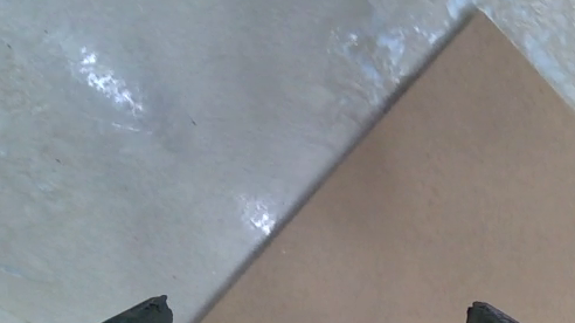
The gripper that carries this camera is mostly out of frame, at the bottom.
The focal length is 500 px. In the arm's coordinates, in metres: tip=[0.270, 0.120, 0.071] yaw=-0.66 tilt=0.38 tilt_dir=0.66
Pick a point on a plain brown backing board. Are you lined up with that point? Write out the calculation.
Plain brown backing board: at (482, 205)
Where the gripper would land: (311, 225)
Gap right in the picture: about 0.069 m
Gap up in the picture: about 0.006 m
Picture right, in the arm's axes = (cos(yaw), sin(yaw)) = (cos(-0.66), sin(-0.66)) = (0.790, -0.613)
Picture up, in the arm's axes = (-sin(yaw), cos(yaw)) = (0.613, 0.790)
Move = gap right * picture right + gap up * picture up = 0.069 * (0.790, -0.613) + 0.006 * (0.613, 0.790) = (0.058, -0.038) m
Target = tip + move = (0.270, 0.120) + (0.058, -0.038) = (0.328, 0.082) m
Distance to move = sqrt(0.058^2 + (-0.038)^2) = 0.069 m
Lined up (within 0.02 m)? 0.069 >= 0.02, so no
